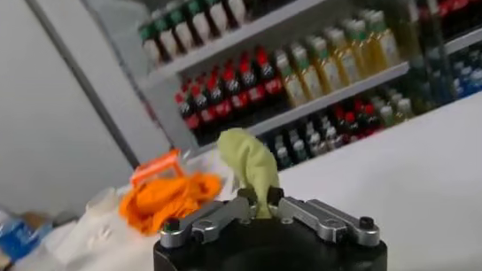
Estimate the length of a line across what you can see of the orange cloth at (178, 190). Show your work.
True span ~ 23.1 cm
Opposite edges: (126, 219), (212, 173)
Span in the image = sqrt((212 - 126)**2 + (219 - 173)**2) = 98 px
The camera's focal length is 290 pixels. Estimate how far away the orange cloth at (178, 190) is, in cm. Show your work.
Depth = focal length * true span / span in the image = 290 * 23.1 / 98 = 68.4 cm
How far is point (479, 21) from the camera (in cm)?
100.8
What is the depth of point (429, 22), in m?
0.91
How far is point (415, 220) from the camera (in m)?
0.40
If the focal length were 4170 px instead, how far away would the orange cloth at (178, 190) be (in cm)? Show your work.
Depth = focal length * true span / span in the image = 4170 * 23.1 / 98 = 982.9 cm
